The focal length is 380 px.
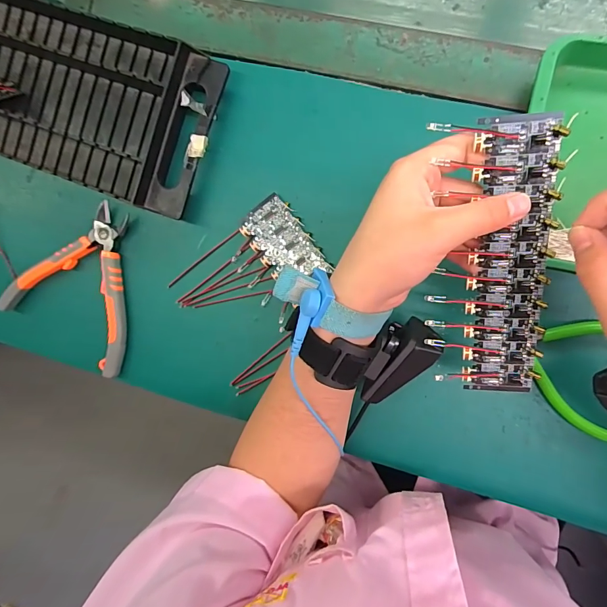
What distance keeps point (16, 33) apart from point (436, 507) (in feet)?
1.714

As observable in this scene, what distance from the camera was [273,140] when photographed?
32.6cm

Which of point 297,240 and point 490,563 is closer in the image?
point 490,563

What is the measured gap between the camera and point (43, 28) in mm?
361

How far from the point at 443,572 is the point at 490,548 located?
76 millimetres

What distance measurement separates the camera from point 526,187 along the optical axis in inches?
7.56

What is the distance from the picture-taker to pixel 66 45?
1.174 ft

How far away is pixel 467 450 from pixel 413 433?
0.154 feet

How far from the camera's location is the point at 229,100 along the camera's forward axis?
0.323 meters

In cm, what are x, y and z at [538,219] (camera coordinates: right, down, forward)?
(13.2, -4.7, 19.5)

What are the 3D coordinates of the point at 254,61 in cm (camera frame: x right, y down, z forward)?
(-3.9, -20.4, 32.2)

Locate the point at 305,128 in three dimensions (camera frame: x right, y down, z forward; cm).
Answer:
(0.4, -15.0, 32.3)

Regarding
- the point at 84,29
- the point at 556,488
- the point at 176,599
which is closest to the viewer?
the point at 176,599

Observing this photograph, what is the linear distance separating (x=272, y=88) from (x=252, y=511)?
1.071 feet

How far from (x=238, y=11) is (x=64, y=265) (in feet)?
0.894

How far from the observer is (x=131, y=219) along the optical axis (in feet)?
1.174

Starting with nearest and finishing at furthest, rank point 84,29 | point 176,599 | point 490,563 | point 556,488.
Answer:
point 176,599 → point 490,563 → point 556,488 → point 84,29

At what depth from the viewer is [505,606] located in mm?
194

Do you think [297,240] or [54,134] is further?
[54,134]

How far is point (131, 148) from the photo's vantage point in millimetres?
352

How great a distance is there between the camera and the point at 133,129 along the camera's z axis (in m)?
0.353

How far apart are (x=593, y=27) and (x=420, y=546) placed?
40.1cm

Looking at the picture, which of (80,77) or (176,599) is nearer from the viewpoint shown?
(176,599)
